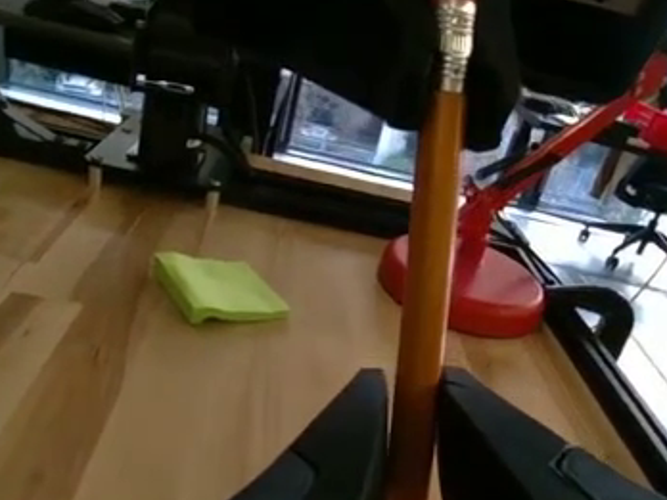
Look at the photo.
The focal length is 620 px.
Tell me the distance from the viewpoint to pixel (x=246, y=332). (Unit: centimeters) 42.1 centimeters or so.
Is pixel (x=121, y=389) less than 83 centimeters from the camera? Yes
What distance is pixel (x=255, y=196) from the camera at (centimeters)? Roughly 61.9 centimeters.
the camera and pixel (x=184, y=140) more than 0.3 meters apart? Yes
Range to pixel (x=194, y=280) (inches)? Roughly 17.1 inches.
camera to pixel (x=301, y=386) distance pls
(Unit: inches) 15.0 inches.
